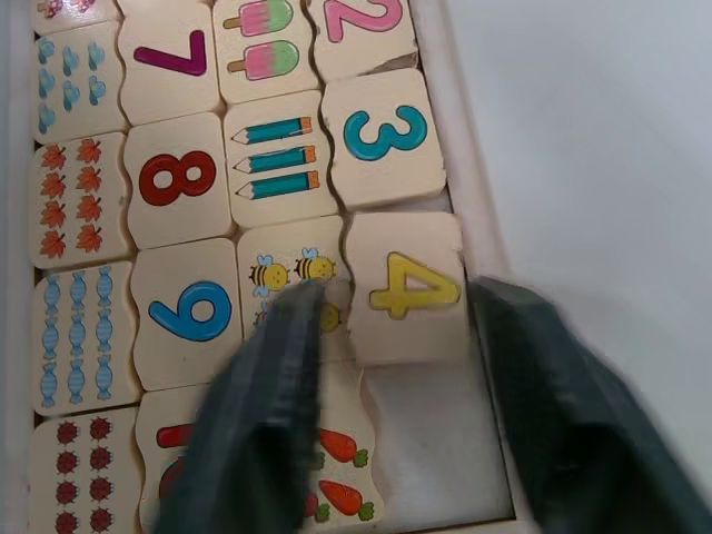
| greater camera distance (point (32,205), point (468,507)) | point (32,205) |
| estimated depth of point (176,165) (millimeters) | 118 |
| point (476,166) z distance from camera (millimeters) | 114 |
| point (402,316) depth (millimeters) | 102 |
| lens-to-point (428,119) distance (millimeters) | 113 |
| point (16,468) depth estimate (millimeters) | 109 |
| point (16,468) / point (428,119) distance (millimeters) | 139 |
